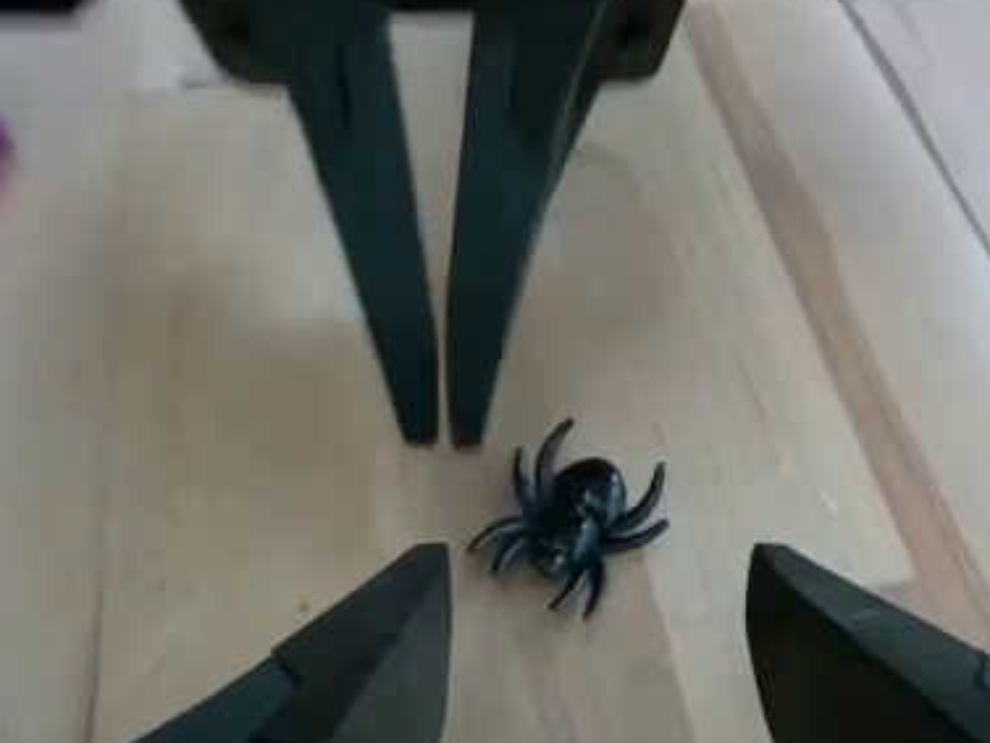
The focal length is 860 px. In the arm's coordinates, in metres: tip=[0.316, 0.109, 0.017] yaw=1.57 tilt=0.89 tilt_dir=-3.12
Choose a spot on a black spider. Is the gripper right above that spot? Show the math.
Black spider: pixel (576, 523)
Where the gripper would land: (605, 660)
Error right in the image ≈ -0.004 m
Error up in the image ≈ 0.021 m
Image right, in the arm's axes = (cos(yaw), sin(yaw)) = (cos(1.57), sin(1.57)) = (0.001, 1.000)
Image up, in the arm's axes = (-sin(yaw), cos(yaw)) = (-1.000, 0.001)
Move = error right × image right + error up × image up = -0.004 × (0.001, 1.000) + 0.021 × (-1.000, 0.001) = (-0.021, -0.004) m
Target = tip + move = (0.316, 0.109) + (-0.021, -0.004) = (0.295, 0.105) m
Length of the move = √((-0.021)² + (-0.004)²) = 0.021 m
Lined up (within 0.02 m)? 0.021 ≥ 0.02, so no
